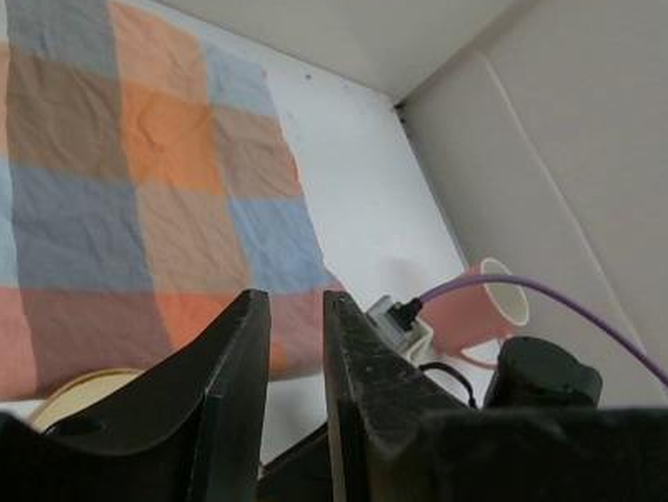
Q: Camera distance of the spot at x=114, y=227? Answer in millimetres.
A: 503 millimetres or so.
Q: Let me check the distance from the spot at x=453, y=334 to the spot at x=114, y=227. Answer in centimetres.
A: That's roughly 39.4 centimetres.
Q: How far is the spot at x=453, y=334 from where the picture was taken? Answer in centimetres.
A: Around 72.9 centimetres.
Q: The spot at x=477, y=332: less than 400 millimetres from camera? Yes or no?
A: no
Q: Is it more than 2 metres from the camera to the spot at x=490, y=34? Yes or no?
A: no
